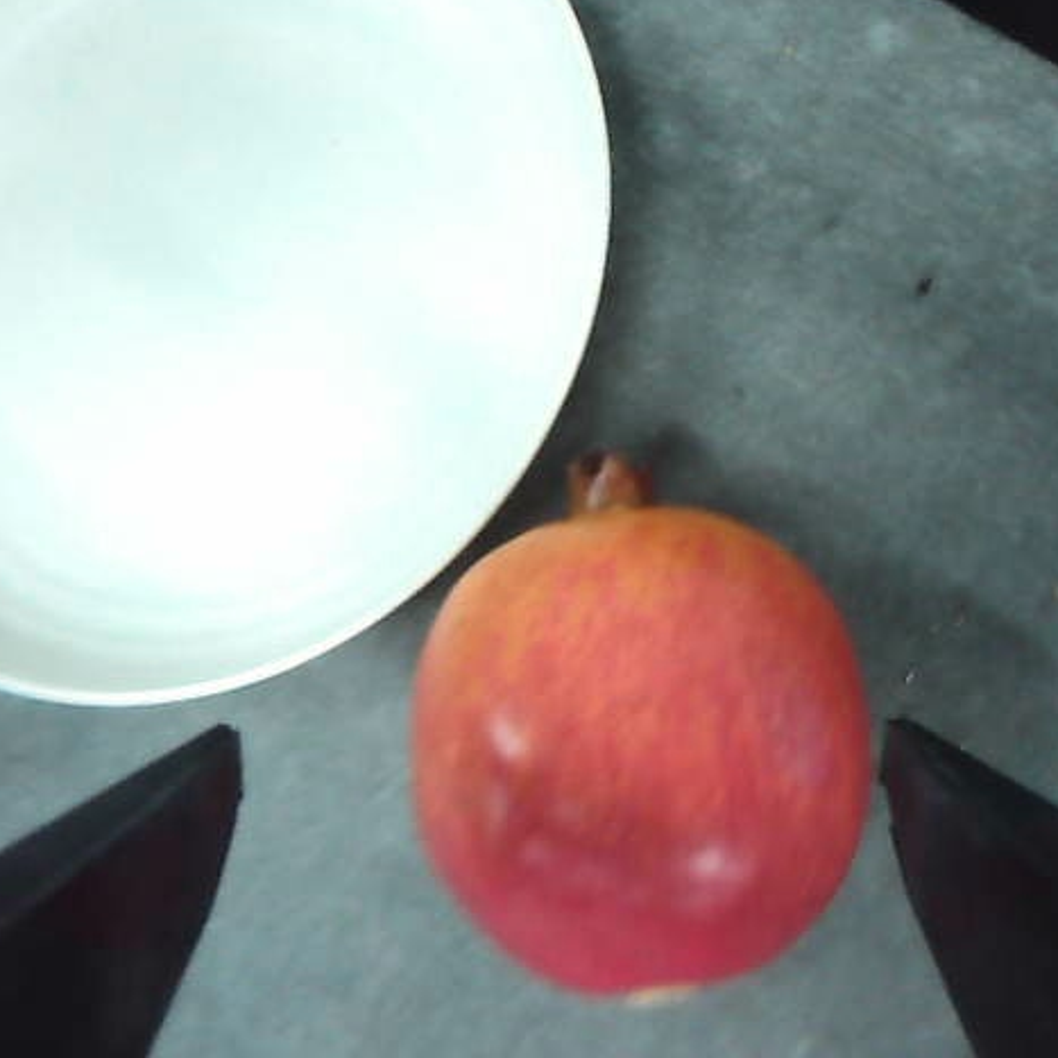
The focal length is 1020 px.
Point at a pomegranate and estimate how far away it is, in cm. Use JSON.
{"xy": [642, 728], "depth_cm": 14.1}
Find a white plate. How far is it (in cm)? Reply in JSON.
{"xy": [214, 263], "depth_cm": 23.8}
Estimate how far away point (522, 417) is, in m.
0.20
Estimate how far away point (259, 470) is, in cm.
22.9
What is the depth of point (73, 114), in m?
0.25
